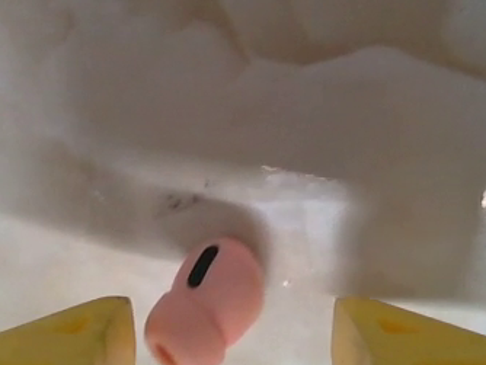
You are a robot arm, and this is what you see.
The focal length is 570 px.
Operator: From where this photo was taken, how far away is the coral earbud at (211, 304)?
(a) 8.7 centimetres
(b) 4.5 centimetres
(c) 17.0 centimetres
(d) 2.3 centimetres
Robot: a
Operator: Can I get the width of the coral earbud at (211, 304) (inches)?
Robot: 0.5 inches.
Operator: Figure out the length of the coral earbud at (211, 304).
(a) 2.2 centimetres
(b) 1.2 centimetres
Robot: a
